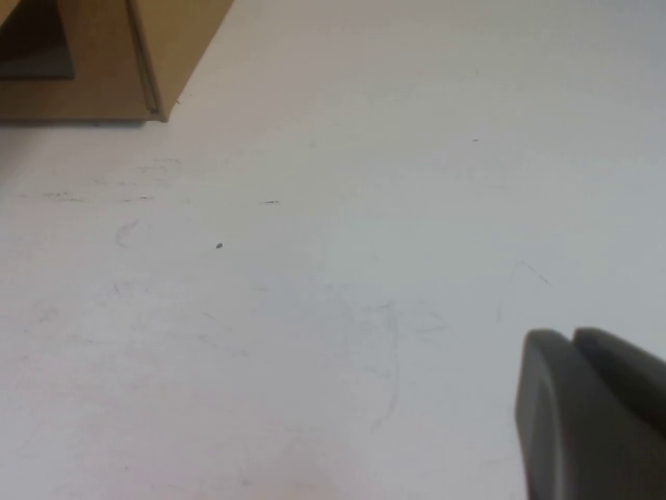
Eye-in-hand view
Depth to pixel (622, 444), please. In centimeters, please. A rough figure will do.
about 7 centimeters

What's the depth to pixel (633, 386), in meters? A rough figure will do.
about 0.09 meters

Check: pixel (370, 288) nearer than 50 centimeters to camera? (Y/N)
Y

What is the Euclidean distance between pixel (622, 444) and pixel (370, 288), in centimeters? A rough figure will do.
about 15 centimeters

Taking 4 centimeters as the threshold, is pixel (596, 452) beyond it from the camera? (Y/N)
Y

